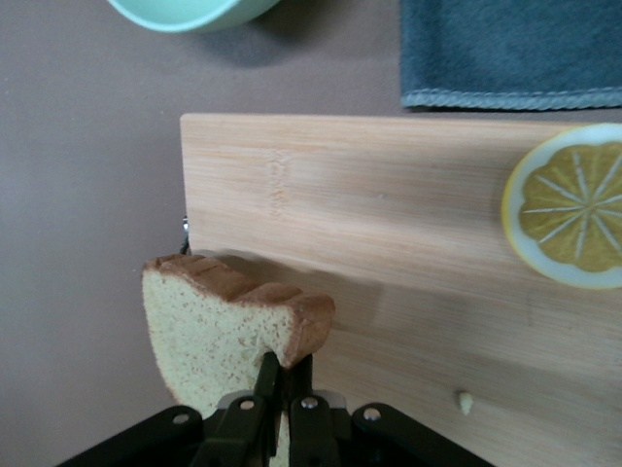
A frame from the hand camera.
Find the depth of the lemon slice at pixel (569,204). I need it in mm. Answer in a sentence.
The lemon slice at pixel (569,204) lies at roughly 134 mm from the camera.
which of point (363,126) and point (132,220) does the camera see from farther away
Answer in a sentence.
Of the two, point (363,126) and point (132,220), the farther is point (132,220).
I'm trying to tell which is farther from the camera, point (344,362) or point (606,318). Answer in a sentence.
Of the two, point (344,362) and point (606,318), the farther is point (344,362).
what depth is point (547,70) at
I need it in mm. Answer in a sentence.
The estimated depth of point (547,70) from the camera is 137 mm.
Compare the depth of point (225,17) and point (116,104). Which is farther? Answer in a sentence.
Between point (225,17) and point (116,104), the greater distance from the camera belongs to point (116,104).
